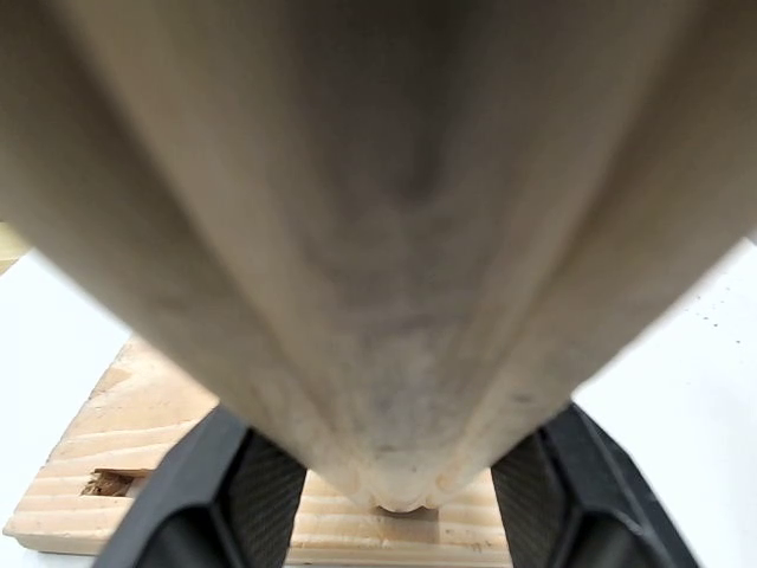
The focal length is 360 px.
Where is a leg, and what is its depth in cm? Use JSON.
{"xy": [379, 238], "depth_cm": 3.3}
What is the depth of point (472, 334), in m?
0.043
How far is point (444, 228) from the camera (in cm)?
3.2
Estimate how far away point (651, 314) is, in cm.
4.3
